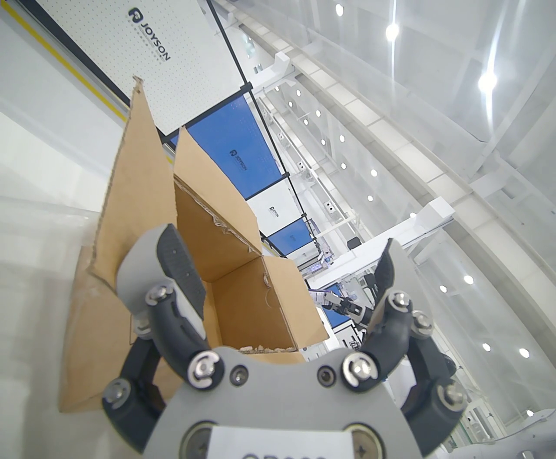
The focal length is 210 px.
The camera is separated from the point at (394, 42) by 496 centimeters.
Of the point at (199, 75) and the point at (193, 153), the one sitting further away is the point at (199, 75).
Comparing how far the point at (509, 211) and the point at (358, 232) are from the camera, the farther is the point at (358, 232).
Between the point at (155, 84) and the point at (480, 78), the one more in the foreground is the point at (155, 84).
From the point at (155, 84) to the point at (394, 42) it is 619 centimeters.
